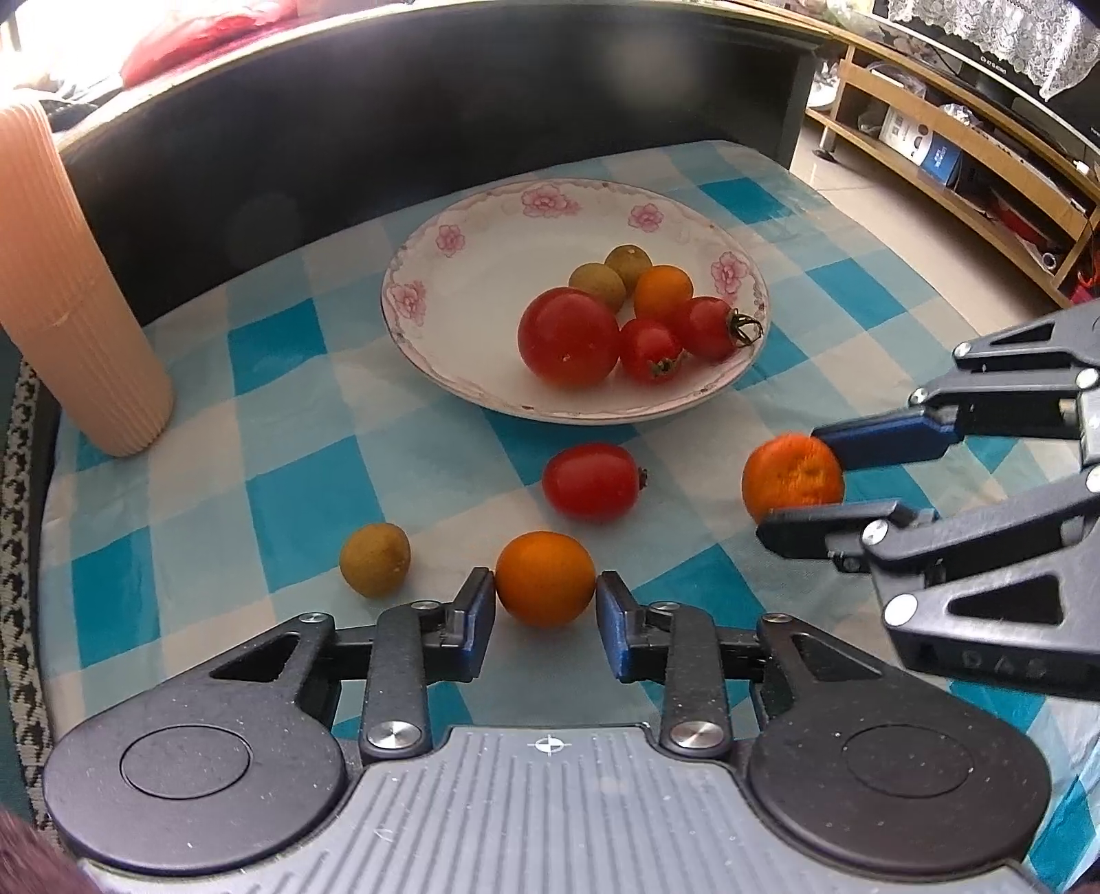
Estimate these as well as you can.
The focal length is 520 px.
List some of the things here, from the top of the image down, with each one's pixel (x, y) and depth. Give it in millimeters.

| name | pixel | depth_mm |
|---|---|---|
| brown round fruit | [628, 261] | 240 |
| brown round fruit | [600, 281] | 232 |
| white floral plate | [455, 296] | 252 |
| red tomato | [711, 330] | 204 |
| red tomato | [568, 339] | 198 |
| red tomato | [652, 353] | 206 |
| red tomato | [598, 483] | 182 |
| brown round fruit | [375, 560] | 166 |

